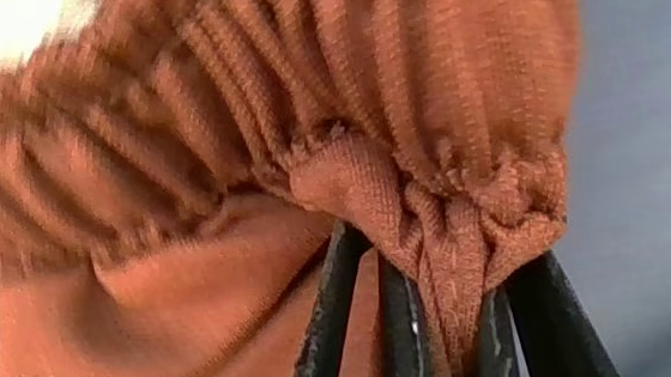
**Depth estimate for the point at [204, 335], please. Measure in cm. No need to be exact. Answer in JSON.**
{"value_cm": 14}

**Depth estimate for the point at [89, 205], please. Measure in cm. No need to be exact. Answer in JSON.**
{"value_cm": 14}

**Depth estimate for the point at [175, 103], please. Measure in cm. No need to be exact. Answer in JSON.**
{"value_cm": 13}

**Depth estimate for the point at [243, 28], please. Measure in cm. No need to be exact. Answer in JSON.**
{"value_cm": 12}

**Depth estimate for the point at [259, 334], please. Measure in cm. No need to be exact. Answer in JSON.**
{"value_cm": 14}

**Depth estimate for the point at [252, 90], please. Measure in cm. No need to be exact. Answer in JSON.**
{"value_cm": 12}

